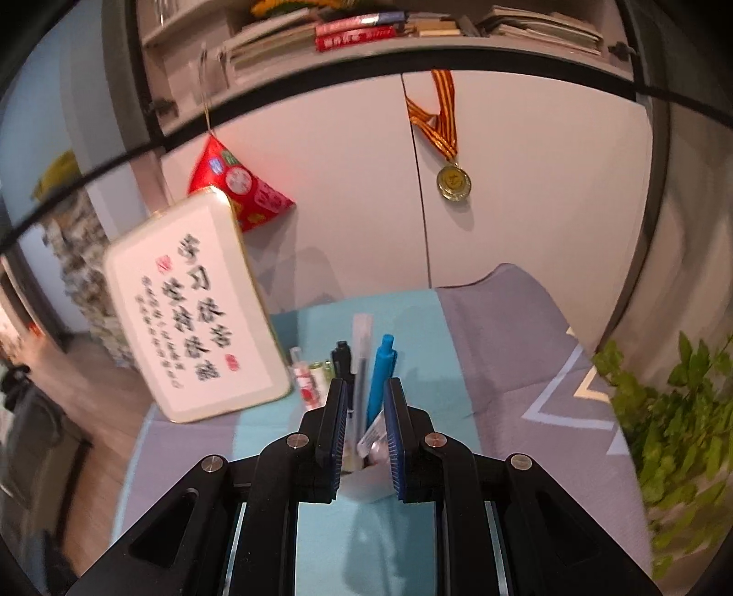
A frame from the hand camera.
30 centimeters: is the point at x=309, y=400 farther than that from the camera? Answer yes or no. no
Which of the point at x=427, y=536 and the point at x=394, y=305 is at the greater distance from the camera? the point at x=394, y=305
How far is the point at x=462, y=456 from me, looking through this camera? 7.1 centimeters
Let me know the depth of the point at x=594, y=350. 66.0 centimeters
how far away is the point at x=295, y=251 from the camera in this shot 56.3 centimeters
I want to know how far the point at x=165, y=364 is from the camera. 27.0 centimeters
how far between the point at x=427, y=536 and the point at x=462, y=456 17.2 centimeters
